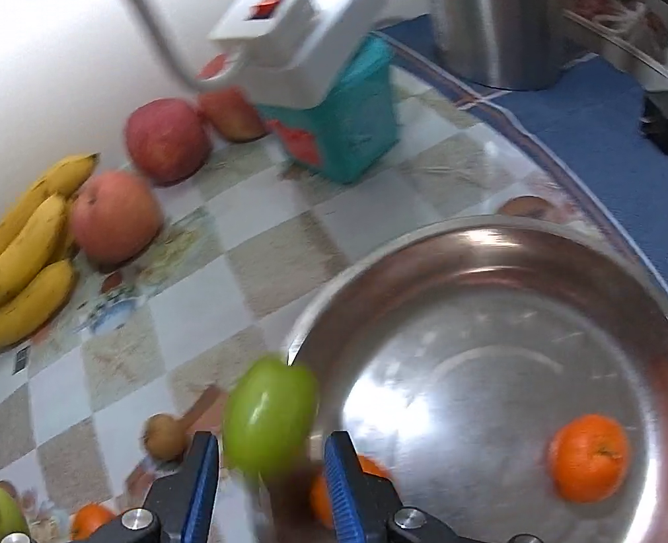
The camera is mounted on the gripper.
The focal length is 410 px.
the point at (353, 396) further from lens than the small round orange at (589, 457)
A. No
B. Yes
B
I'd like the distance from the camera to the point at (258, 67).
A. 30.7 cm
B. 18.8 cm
B
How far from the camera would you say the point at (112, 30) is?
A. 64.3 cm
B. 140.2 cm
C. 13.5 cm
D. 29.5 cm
D
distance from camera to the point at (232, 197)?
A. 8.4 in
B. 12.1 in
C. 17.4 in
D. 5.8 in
B
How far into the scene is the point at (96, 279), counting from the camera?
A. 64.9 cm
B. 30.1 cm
B
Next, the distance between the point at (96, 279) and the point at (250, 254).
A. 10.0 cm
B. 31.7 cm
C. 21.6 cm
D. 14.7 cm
D
